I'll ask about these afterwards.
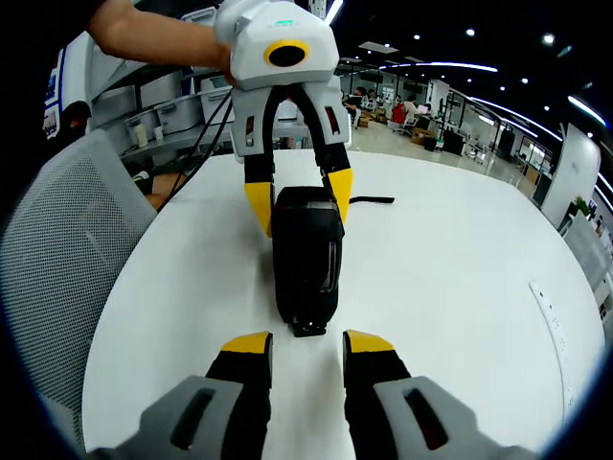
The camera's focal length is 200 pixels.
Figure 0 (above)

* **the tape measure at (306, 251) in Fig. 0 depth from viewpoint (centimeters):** 11
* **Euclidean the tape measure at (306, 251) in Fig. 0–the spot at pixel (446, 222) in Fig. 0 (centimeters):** 25
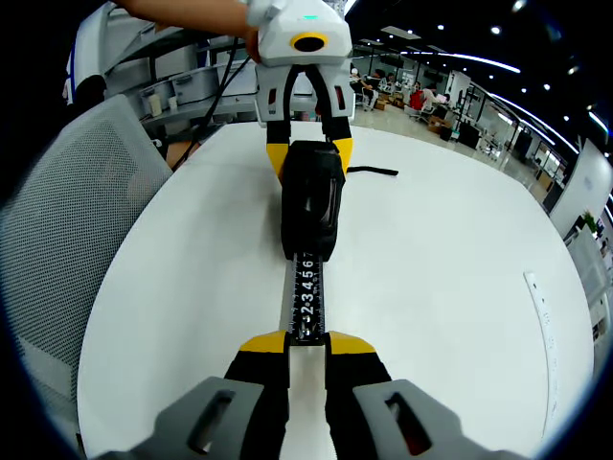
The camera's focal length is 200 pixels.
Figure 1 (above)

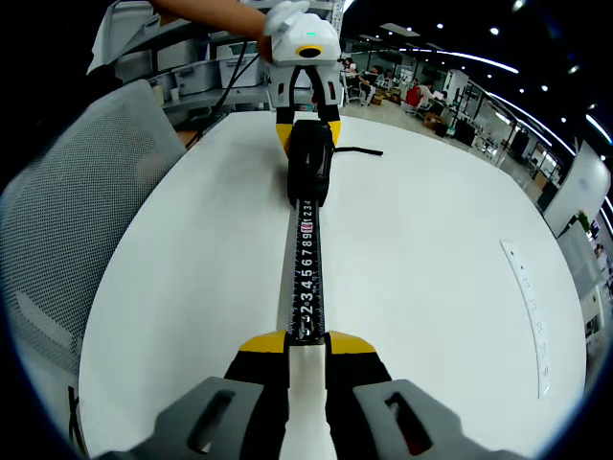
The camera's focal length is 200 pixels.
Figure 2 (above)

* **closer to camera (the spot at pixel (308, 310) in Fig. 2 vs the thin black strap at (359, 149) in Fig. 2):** spot at pixel (308, 310) in Fig. 2
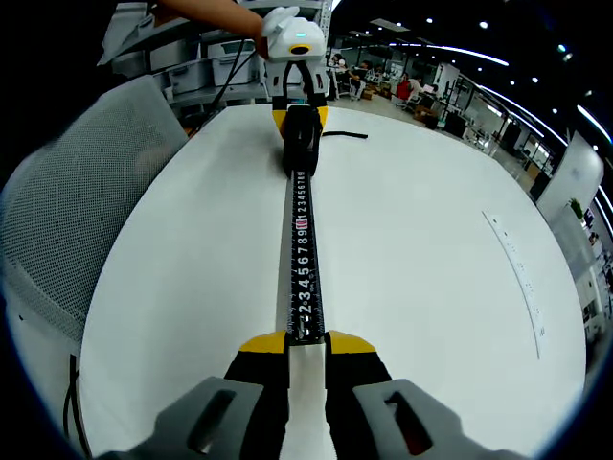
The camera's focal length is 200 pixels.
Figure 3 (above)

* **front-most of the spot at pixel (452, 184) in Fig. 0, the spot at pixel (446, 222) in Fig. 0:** spot at pixel (446, 222) in Fig. 0
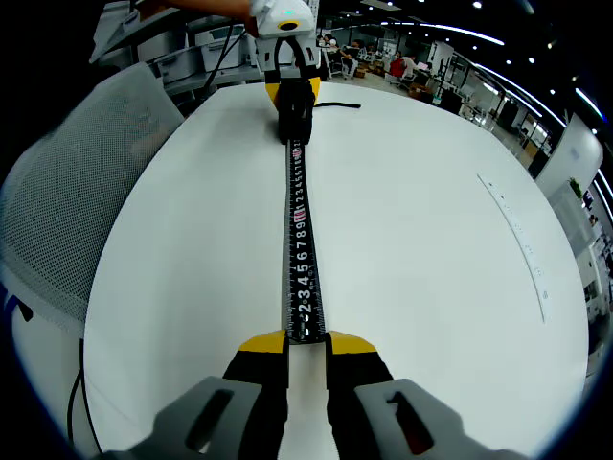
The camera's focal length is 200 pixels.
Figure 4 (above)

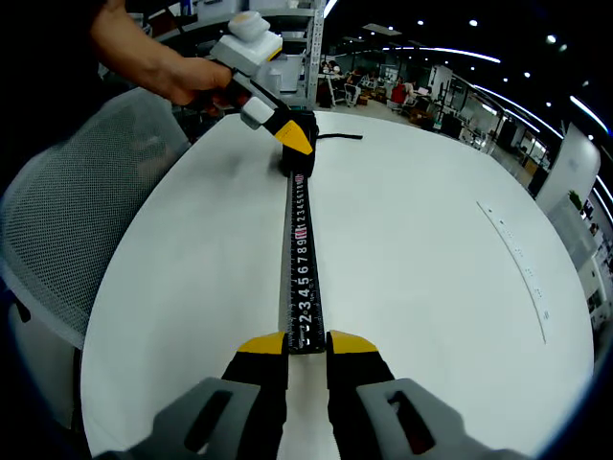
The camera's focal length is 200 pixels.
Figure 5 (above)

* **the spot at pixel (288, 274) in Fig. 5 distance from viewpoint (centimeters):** 15
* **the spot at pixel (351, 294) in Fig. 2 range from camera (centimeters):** 17
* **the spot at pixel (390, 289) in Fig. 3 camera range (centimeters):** 17
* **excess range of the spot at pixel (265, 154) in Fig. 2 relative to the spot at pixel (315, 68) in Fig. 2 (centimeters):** 12
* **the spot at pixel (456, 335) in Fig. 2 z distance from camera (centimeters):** 14
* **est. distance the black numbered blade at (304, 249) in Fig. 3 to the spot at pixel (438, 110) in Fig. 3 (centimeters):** 472
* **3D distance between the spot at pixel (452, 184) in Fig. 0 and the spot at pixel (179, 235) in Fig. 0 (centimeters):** 53
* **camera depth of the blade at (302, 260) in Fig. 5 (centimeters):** 16
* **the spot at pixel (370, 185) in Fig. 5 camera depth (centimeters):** 28
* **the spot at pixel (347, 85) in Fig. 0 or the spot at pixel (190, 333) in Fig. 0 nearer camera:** spot at pixel (190, 333) in Fig. 0
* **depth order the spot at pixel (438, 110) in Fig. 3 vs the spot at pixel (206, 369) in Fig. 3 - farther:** spot at pixel (438, 110) in Fig. 3
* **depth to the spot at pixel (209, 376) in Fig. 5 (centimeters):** 11
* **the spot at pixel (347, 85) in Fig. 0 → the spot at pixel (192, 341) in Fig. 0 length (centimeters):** 599
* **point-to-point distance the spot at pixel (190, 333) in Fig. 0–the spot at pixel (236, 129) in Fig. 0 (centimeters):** 17
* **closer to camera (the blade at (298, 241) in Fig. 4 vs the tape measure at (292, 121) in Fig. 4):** blade
